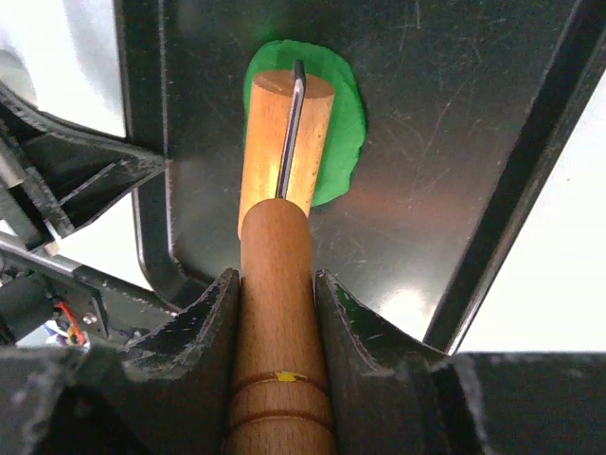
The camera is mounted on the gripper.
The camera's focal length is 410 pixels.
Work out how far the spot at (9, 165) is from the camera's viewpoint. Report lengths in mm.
198 mm
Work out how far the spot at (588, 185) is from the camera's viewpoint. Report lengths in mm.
190 mm
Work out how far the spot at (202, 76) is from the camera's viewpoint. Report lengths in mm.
252 mm
